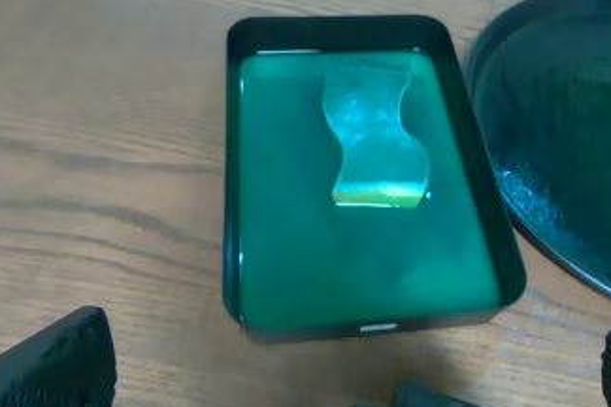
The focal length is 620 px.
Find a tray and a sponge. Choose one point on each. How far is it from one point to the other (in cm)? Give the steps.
Tray: pixel (255, 200), depth ≈ 43.9 cm
Sponge: pixel (372, 134), depth ≈ 45.8 cm
Difference in the image plane ≈ 9.6 cm
Depth difference = 45.8 - 43.9 = 1.9 cm
Straight-line distance = √(difference in the image plane² + depth difference²) = √(9.6² + 1.9²) = 9.8 cm
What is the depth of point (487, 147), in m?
0.490
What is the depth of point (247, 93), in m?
0.503
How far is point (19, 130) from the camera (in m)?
0.471
